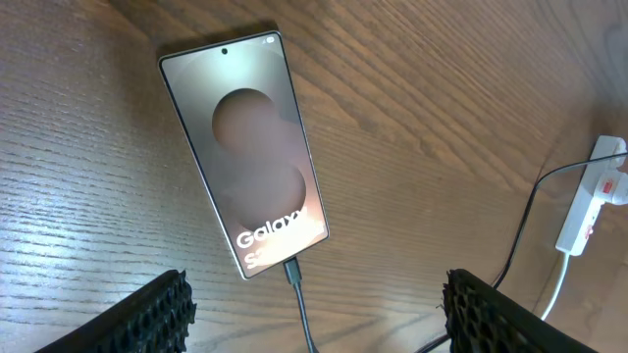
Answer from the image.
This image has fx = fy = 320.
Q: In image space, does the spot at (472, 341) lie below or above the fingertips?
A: below
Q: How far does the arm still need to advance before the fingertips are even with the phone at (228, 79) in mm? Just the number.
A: 130
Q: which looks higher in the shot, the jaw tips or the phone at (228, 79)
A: the phone at (228, 79)
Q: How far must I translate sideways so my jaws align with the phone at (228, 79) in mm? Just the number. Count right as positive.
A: -53
